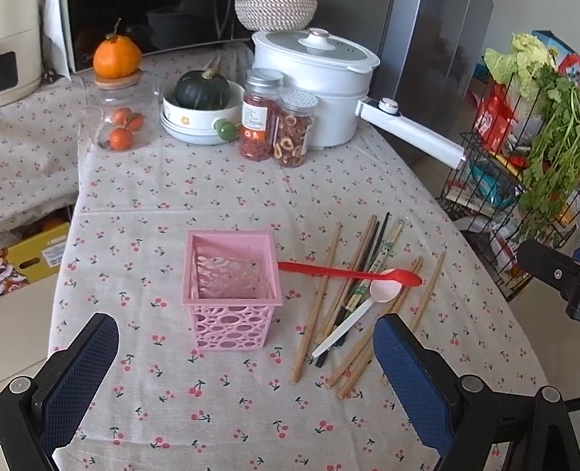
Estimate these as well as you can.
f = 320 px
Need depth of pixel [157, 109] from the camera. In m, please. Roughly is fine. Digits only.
0.52
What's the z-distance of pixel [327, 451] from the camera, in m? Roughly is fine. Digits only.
0.25
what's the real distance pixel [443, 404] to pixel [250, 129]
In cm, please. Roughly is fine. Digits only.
48
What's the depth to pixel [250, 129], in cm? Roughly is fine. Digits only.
49
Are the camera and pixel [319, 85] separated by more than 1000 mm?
No
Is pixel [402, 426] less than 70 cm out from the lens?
Yes
